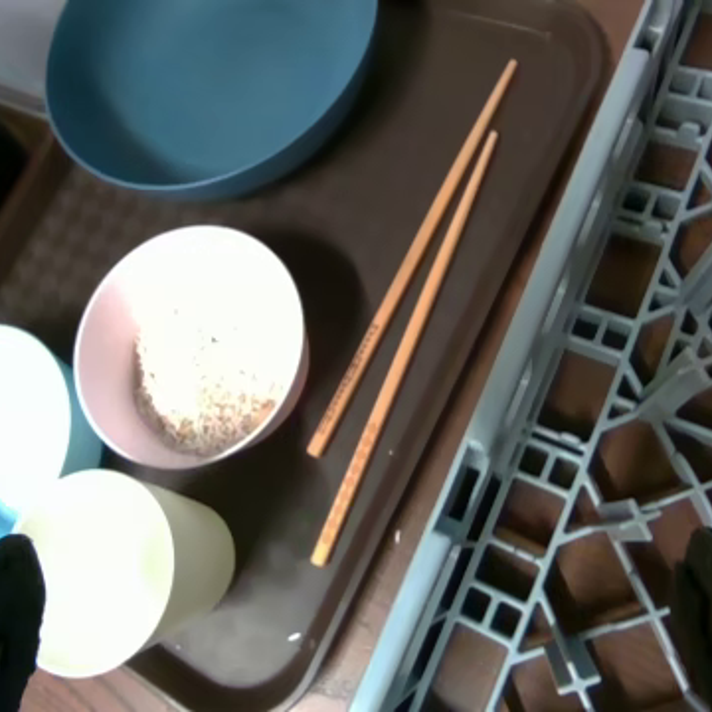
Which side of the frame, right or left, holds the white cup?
left
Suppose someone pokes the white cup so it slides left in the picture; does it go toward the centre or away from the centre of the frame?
away from the centre
